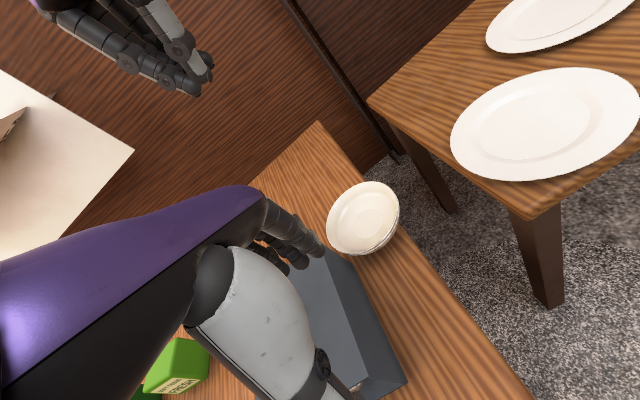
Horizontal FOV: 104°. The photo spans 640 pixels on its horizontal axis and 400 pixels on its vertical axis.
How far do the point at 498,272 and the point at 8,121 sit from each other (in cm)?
193.5

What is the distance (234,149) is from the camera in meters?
1.47

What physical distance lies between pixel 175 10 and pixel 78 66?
1.576 ft

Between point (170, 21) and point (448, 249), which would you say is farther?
point (448, 249)

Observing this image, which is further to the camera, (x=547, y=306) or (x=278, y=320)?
(x=547, y=306)

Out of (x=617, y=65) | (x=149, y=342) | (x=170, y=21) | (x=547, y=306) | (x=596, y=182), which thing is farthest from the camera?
(x=596, y=182)

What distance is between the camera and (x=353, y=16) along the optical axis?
1.13m

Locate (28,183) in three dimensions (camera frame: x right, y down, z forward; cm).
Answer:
(-126.7, -7.2, 109.3)

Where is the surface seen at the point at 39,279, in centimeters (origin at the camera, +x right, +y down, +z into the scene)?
(-7.7, 2.2, 6.9)

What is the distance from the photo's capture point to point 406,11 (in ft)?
3.85

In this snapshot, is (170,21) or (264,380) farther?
(170,21)

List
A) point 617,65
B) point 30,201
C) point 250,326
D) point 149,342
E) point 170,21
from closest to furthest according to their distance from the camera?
1. point 149,342
2. point 250,326
3. point 170,21
4. point 617,65
5. point 30,201

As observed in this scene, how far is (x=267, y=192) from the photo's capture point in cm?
109.4

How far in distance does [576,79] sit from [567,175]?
19.7cm

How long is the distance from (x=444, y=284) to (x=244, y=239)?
1.469 feet

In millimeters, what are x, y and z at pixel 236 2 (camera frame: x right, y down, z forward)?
(-362, -855, 1089)

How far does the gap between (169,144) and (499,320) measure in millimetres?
1725

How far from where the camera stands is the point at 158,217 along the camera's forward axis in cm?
11.3

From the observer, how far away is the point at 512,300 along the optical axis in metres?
0.96

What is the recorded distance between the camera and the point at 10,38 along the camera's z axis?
3.184ft

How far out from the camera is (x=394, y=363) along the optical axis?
0.44 metres

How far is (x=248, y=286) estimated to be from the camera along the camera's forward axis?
12.0 centimetres

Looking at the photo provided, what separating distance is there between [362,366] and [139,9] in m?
0.52
